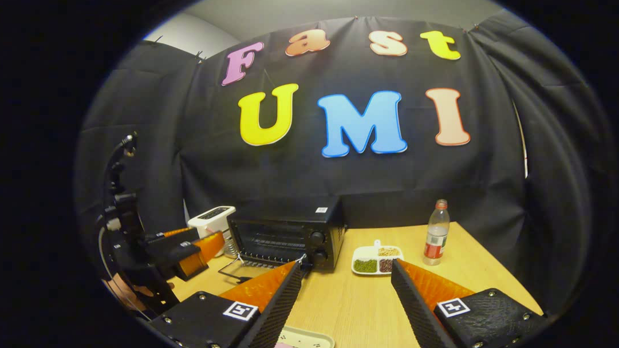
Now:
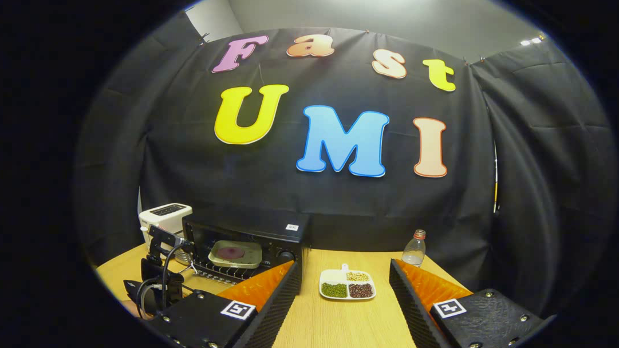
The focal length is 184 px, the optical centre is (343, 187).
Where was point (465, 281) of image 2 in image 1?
[501, 253]
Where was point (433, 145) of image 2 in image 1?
[450, 114]
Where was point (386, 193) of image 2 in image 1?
[412, 167]
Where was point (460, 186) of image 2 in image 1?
[486, 151]
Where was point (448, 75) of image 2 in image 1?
[450, 44]
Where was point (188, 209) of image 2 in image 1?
[232, 209]
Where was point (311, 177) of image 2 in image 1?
[337, 162]
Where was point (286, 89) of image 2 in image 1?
[295, 86]
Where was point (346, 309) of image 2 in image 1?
[375, 284]
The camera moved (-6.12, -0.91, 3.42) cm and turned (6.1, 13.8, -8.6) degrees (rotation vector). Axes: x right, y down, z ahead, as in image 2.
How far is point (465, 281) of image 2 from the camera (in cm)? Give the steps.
Match in image 1: (501, 253)
Lens distortion: too large to triangulate
Estimated depth ≈ 69.8 cm
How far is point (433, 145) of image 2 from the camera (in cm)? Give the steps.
Match in image 1: (450, 114)
Lens distortion: too large to triangulate
Estimated depth ≈ 71.0 cm
